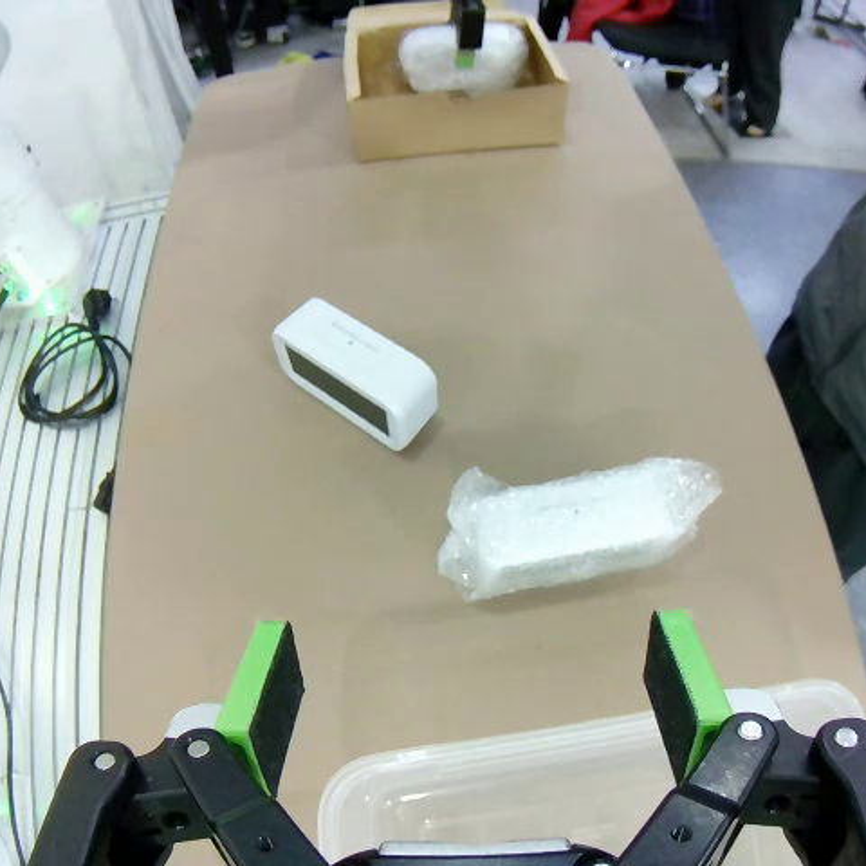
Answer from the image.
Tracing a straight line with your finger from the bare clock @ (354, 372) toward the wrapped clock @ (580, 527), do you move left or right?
right
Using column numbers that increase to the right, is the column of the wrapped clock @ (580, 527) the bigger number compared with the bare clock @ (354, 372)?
yes
